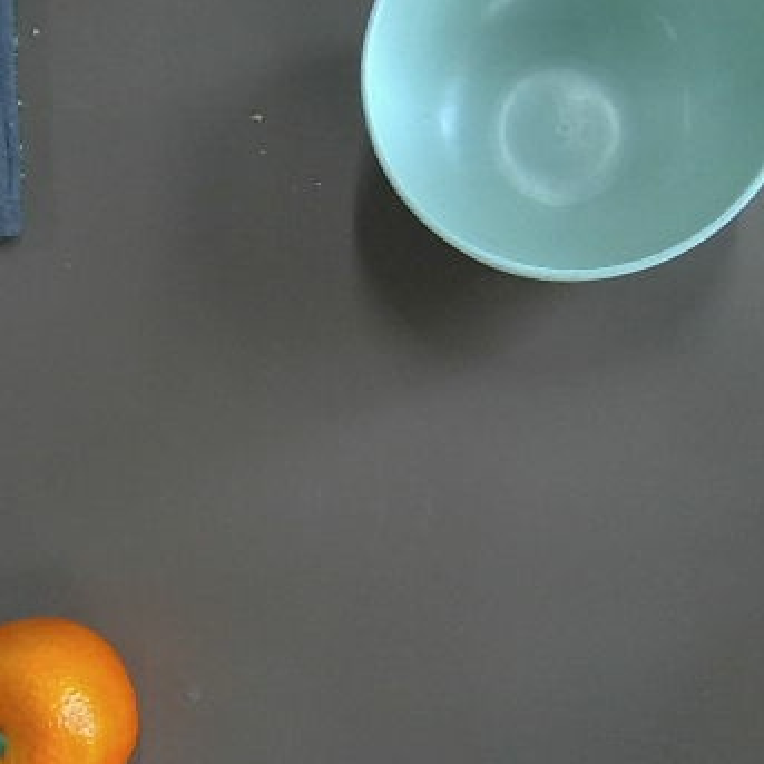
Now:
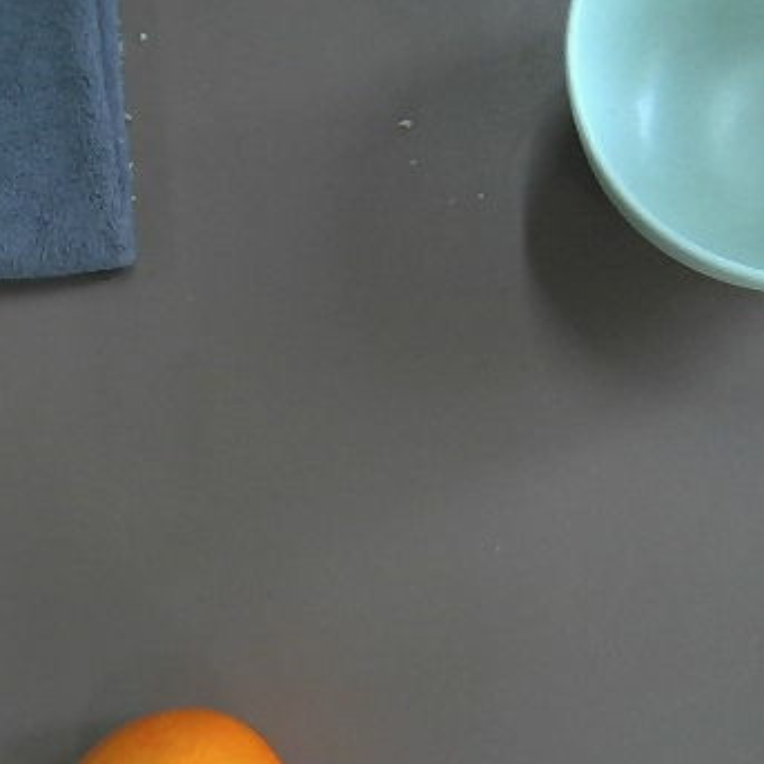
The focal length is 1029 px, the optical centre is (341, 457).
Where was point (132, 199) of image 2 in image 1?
[21, 176]
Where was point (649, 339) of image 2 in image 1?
[455, 315]
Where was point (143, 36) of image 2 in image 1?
[35, 31]
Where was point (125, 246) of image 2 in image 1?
[11, 218]
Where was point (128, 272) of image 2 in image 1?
[15, 241]
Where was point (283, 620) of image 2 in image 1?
[136, 546]
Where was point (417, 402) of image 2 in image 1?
[256, 362]
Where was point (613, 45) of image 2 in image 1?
[416, 59]
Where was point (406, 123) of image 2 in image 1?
[258, 117]
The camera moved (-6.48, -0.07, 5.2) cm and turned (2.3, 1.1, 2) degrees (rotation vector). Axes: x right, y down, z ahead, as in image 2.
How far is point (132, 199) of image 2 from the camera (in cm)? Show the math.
Match in image 1: (21, 176)
Lens distortion: small
Without the rotation = (21, 176) rotated by (-2.3, -1.1, -2) degrees = (-6, 230)
Parallax in x = -6 - 132 = -138 px
Pixels from centre = -6 - 341 = -347 px
Depth = (focal length * move right - pixels from centre * move ahead) / parallax = (1029 * (-6.48) - (-347) * 5.2) / (-138) = (-6667.92 - (-1804.4)) / (-138) = -4863.52 / (-138) = 35.2 cm
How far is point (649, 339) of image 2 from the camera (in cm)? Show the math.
Match in image 1: (455, 315)
Lens distortion: small
Without the rotation = (455, 315) rotated by (-2.3, -1.1, -2) degrees = (430, 354)
Parallax in x = 430 - 649 = -219 px
Pixels from centre = 430 - 341 = 89 px
Depth = (focal length * move right - pixels from centre * move ahead) / parallax = (1029 * (-6.48) - 89 * 5.2) / (-219) = (-6667.92 - 462.8) / (-219) = -7130.72 / (-219) = 32.6 cm
